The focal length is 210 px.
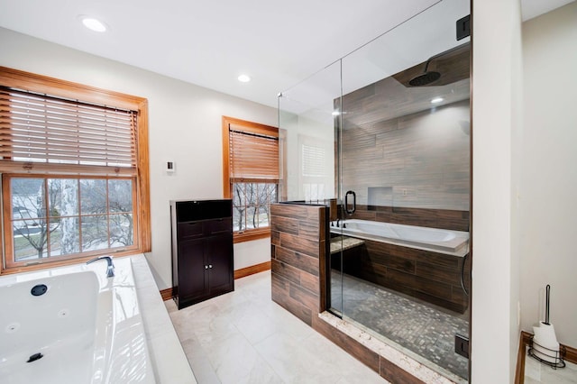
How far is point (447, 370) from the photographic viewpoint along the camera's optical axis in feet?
4.36

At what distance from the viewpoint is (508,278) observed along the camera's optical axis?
3.40 feet

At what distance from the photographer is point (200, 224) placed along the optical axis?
2.43 meters

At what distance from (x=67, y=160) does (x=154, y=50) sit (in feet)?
4.31

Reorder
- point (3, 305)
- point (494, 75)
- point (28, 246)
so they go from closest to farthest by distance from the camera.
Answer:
point (494, 75) < point (3, 305) < point (28, 246)

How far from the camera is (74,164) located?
6.62 ft

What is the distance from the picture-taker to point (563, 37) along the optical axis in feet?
5.30

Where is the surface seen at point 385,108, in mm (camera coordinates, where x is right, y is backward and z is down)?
(1171, -2566, -1008)

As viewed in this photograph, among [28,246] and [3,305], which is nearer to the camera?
[3,305]

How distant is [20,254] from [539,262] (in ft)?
14.4

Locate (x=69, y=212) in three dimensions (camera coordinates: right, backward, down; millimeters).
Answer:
(-2117, -2057, 196)

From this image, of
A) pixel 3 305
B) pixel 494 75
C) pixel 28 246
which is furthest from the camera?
pixel 28 246

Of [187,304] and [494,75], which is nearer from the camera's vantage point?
[494,75]

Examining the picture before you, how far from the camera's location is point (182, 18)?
65.6 inches

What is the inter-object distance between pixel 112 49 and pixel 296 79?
1.88 meters

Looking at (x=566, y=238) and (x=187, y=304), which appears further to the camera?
(x=187, y=304)

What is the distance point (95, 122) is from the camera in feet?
6.93

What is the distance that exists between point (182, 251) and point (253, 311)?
3.27 feet

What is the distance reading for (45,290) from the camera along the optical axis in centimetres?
161

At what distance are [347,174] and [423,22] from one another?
149 cm

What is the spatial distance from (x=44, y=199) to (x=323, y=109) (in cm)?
302

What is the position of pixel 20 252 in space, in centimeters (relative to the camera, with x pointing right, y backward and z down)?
(-234, -186, 53)

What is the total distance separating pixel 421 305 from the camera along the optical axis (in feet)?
6.85
